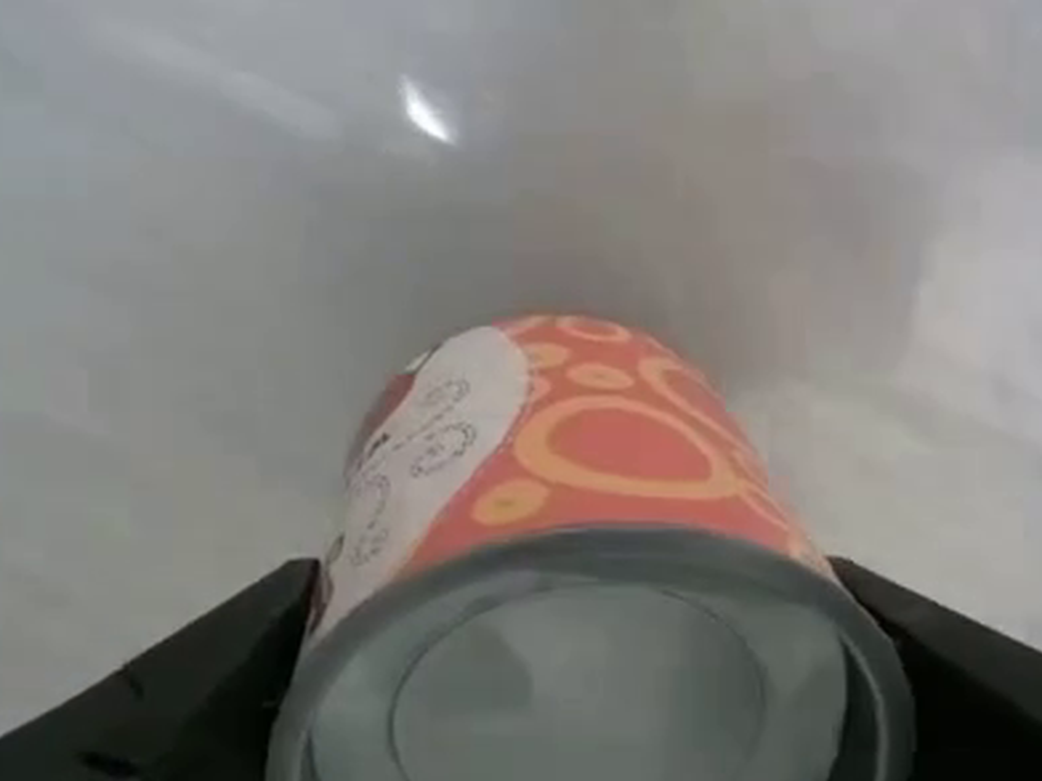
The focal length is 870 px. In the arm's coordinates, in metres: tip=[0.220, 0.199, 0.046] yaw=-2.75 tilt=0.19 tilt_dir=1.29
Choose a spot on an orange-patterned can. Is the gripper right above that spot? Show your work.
Orange-patterned can: at (580, 649)
Spot straight below the gripper: (589, 610)
Error right in the image ≈ 0.000 m
Error up in the image ≈ 0.012 m (measured in the arm's xy plane; from this camera angle, the point appears below the landing spot)
Image right, in the arm's axes = (cos(yaw), sin(yaw)) = (cos(-2.75), sin(-2.75)) = (-0.924, -0.382)
Image up, in the arm's axes = (-sin(yaw), cos(yaw)) = (0.382, -0.924)
Move = error right × image right + error up × image up = 0.000 × (-0.924, -0.382) + 0.012 × (0.382, -0.924) = (0.005, -0.011) m
Goal = tip + move = (0.220, 0.199) + (0.005, -0.011) = (0.225, 0.188) m
Length of the move = √(0.005² + (-0.011)²) = 0.012 m
Lined up (within 0.02 m)? 0.012 < 0.02, so yes
